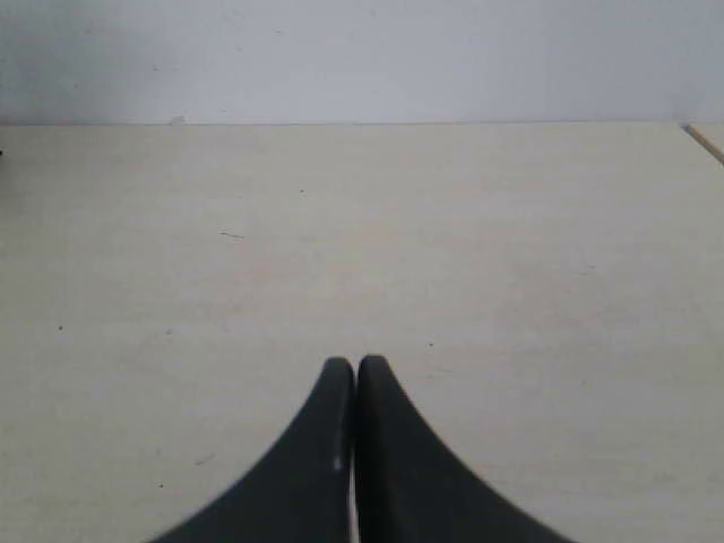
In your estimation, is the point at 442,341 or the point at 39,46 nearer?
the point at 442,341

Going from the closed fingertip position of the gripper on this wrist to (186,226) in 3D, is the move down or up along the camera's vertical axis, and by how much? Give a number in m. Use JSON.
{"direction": "up", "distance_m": 0.050}

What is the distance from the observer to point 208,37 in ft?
2.00

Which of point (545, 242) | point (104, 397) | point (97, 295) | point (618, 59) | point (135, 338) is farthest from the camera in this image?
point (618, 59)

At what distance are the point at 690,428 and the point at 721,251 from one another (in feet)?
0.63

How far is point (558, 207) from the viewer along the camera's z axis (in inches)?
19.45

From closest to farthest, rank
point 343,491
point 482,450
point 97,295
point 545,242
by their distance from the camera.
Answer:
point 343,491 < point 482,450 < point 97,295 < point 545,242

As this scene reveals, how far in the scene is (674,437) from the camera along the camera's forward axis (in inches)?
11.75

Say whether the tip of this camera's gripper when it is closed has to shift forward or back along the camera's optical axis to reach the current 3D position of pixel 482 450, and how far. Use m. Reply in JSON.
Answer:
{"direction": "forward", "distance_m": 0.174}

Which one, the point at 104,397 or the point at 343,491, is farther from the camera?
the point at 104,397

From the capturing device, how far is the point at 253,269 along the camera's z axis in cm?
43.1

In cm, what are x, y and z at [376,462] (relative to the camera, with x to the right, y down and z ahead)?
(0.2, 3.1, 8.1)

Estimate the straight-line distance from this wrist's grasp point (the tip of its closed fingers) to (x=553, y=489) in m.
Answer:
0.20

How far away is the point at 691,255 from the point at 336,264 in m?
0.27

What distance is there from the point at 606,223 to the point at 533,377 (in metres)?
0.20

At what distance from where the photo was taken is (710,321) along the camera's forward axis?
0.37m

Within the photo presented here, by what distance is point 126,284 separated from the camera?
1.378 feet

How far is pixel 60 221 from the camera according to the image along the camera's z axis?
1.628 ft

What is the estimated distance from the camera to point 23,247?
1.524ft

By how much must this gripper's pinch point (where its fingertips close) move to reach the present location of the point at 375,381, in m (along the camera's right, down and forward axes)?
(0.003, -0.007, -0.018)

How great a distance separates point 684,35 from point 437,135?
0.900 ft

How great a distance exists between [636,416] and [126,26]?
600mm

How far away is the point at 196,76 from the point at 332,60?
15.6 cm

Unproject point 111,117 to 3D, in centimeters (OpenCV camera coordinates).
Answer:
(-29.6, -15.6, 66.8)

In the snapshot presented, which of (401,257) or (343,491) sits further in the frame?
(401,257)

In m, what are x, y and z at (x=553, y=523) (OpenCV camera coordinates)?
(0.090, 0.128, 0.262)

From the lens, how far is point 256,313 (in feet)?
1.27
